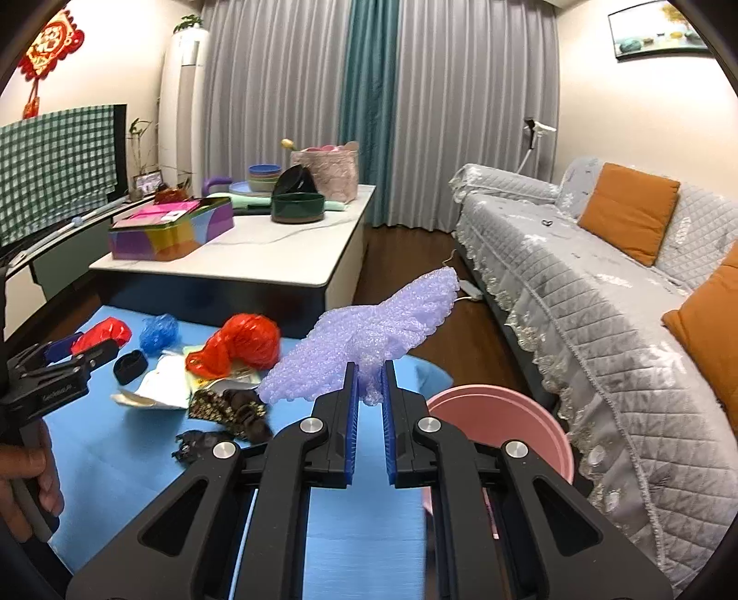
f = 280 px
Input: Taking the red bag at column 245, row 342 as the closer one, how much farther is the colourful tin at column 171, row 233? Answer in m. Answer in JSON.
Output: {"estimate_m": 0.083}
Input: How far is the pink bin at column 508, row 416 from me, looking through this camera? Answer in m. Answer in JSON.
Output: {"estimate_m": 0.396}
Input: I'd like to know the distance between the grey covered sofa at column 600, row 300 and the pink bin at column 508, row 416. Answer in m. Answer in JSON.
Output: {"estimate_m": 0.304}
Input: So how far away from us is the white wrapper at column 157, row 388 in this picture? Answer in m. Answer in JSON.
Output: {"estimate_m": 0.288}
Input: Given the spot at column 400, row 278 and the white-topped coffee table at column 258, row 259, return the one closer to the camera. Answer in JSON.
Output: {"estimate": "white-topped coffee table at column 258, row 259"}
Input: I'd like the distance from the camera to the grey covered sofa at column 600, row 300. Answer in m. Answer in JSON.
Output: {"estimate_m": 0.428}
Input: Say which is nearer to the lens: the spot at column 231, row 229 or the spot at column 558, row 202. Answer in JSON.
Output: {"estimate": "spot at column 231, row 229"}
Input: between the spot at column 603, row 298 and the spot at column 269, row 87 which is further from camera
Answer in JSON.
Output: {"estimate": "spot at column 269, row 87"}
